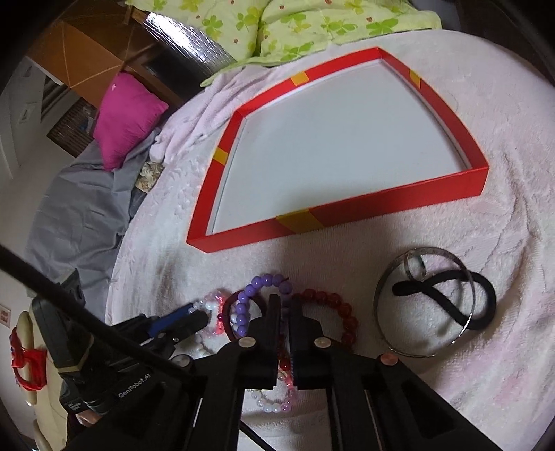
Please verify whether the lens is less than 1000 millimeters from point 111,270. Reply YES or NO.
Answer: YES.
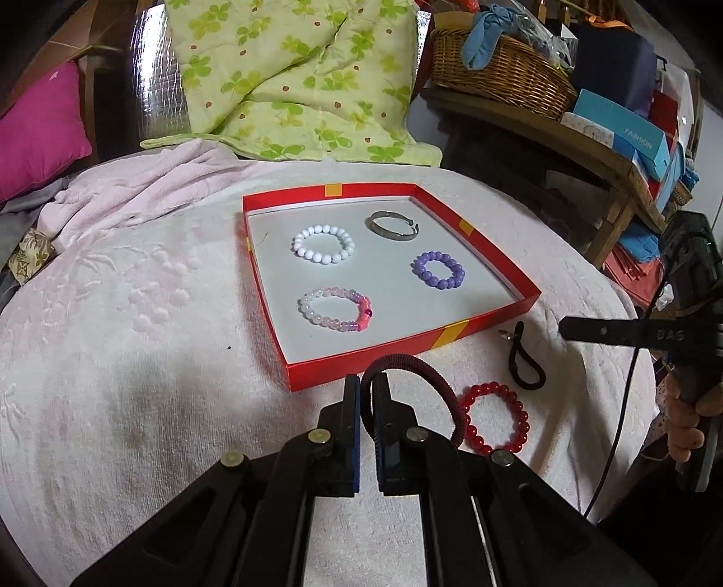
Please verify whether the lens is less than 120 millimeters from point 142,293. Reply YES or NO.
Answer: NO.
